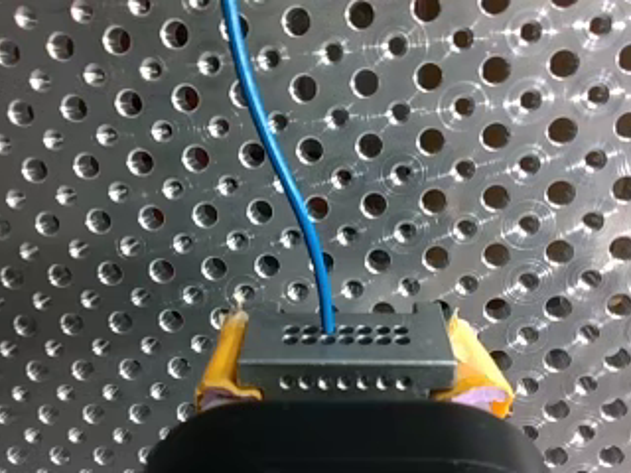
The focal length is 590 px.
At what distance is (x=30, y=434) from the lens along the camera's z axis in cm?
25.5

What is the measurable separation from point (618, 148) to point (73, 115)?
0.596ft

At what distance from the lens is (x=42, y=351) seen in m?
0.240

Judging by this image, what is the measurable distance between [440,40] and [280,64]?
0.166 feet

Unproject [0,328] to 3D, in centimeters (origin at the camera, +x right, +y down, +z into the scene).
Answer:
(-12.4, 3.6, 23.9)

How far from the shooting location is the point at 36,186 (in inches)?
8.63

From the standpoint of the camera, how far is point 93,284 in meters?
0.227

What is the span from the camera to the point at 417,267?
0.205 metres

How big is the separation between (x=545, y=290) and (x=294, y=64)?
0.372 feet

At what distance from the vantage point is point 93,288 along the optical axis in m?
0.228

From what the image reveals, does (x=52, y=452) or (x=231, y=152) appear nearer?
(x=231, y=152)

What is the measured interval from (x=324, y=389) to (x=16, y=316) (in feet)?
0.577

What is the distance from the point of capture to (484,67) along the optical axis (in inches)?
7.34

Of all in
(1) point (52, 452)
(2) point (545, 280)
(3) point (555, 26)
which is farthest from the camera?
(1) point (52, 452)

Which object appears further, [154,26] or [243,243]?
[243,243]

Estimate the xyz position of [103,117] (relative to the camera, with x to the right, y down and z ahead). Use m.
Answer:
(-0.072, -0.041, 0.208)

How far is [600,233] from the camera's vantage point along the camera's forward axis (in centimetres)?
19.2
